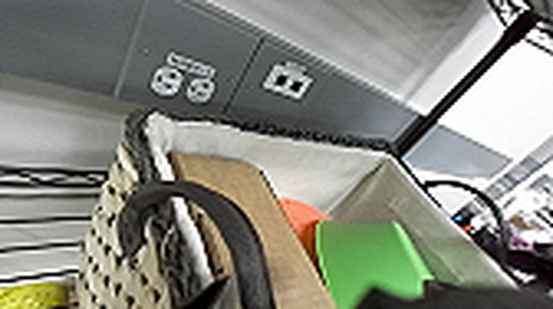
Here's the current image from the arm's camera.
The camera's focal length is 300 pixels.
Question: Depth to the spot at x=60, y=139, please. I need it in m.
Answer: 0.369

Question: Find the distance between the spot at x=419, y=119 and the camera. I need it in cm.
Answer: 63.1

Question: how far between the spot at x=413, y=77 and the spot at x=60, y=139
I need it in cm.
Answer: 61.3

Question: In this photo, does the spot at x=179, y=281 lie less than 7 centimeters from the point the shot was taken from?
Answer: no

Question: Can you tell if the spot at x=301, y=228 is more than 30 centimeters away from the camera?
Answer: yes

